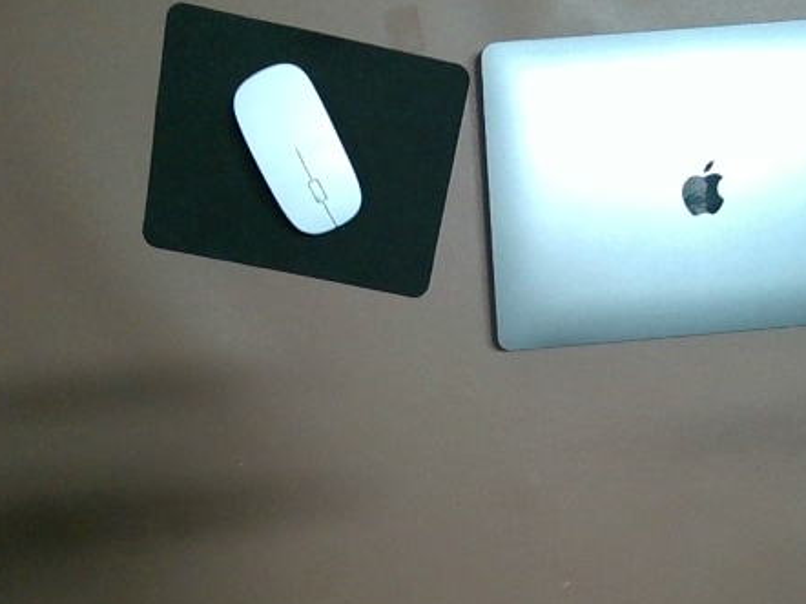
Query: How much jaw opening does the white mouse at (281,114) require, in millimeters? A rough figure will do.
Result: 56
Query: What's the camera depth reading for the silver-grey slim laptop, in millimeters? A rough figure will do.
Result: 498
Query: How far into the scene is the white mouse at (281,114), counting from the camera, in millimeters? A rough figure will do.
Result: 462
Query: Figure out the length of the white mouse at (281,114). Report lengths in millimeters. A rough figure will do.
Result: 110
